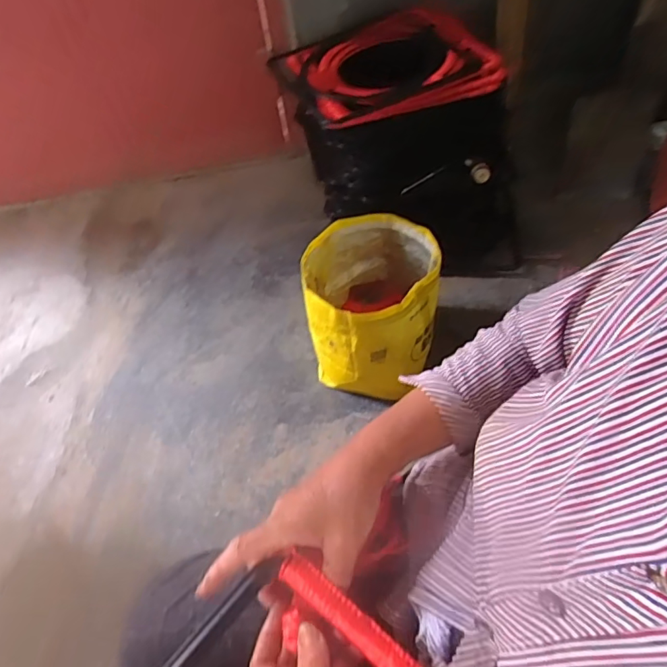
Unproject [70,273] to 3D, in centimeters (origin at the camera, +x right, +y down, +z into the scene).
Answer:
(-63.5, -14.4, 125.1)

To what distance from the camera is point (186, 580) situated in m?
0.508

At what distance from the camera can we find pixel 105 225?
1.382 m

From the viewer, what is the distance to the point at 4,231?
4.617ft

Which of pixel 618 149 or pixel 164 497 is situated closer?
pixel 164 497

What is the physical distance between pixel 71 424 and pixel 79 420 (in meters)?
0.017

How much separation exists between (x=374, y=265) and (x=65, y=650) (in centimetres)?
82.9

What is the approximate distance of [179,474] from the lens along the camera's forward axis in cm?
93.6

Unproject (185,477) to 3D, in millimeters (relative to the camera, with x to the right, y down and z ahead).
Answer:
(-266, 259, 933)

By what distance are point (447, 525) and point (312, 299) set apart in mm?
466

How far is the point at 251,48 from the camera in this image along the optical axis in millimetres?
1197

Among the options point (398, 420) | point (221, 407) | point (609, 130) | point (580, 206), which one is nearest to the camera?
point (398, 420)

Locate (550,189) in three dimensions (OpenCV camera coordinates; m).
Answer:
(0.506, -0.335, 1.206)

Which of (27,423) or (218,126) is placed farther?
(218,126)

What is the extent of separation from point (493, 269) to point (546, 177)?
0.257 metres

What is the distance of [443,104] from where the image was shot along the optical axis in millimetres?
912

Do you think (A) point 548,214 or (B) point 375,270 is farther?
(A) point 548,214

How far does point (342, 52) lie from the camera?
3.356ft

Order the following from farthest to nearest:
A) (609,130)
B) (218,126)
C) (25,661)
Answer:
(218,126) → (609,130) → (25,661)

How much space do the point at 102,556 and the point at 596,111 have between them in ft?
4.223

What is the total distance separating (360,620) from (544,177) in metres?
1.076

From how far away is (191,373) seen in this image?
1062mm

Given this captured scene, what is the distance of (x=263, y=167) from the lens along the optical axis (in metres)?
1.385
